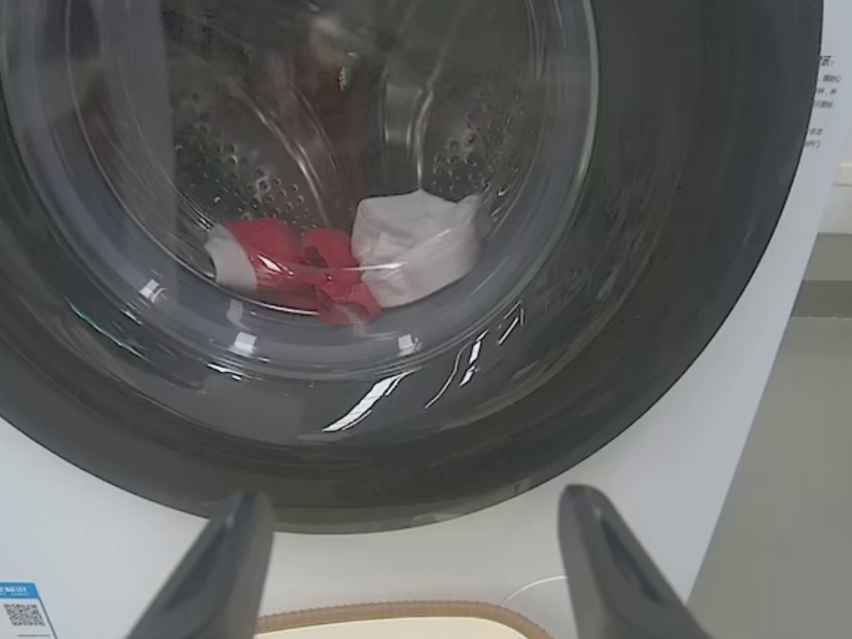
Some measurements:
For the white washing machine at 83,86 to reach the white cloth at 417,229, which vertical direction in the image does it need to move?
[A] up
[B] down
B
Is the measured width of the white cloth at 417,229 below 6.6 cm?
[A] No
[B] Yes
A
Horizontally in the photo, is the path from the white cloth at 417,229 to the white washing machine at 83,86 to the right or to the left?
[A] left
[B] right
A
